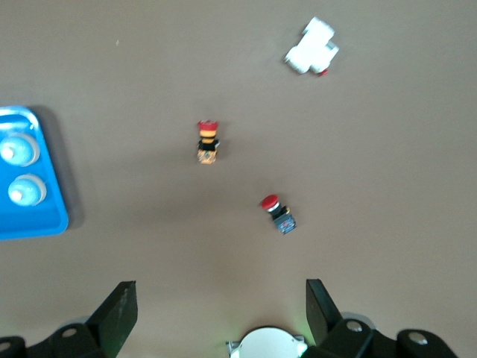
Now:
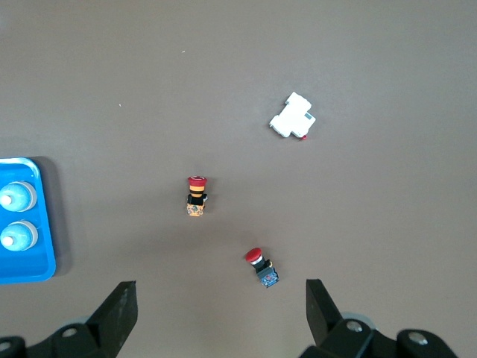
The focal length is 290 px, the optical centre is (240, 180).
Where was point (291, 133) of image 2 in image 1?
[310, 67]
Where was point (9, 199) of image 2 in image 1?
[10, 152]
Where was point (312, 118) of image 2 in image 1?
[334, 49]
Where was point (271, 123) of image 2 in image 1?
[287, 57]
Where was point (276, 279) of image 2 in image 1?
[293, 225]
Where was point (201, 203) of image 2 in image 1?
[213, 149]
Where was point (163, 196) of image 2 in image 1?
[172, 144]
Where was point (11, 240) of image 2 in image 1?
[20, 195]
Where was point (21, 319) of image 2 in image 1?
[42, 271]
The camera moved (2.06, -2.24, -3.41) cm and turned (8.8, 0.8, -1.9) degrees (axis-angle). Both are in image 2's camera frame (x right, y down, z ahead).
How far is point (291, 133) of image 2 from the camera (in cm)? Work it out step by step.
Same point in image 1: (310, 67)
Lens distortion: small
Without the rotation = (310, 67) rotated by (-8.8, -0.8, 1.9) degrees = (305, 118)
Parallax in y = 118 − 133 = -15 px
Pixels from centre = 118 − 180 = -62 px
Depth = (focal length × move down − pixels from centre × move ahead) / parallax = (290 × (-2.24) − (-62) × (-3.41)) / (-15) = (-649.6 − 211.42) / (-15) = -861.02 / (-15) = 57.4 cm
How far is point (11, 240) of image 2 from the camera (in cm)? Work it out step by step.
Same point in image 1: (20, 195)
Lens distortion: small
Without the rotation = (20, 195) rotated by (-8.8, -0.8, 1.9) degrees = (8, 233)
Parallax in y = 233 − 240 = -7 px, too small to triangulate
Depth by eye ≈ 58.3 cm
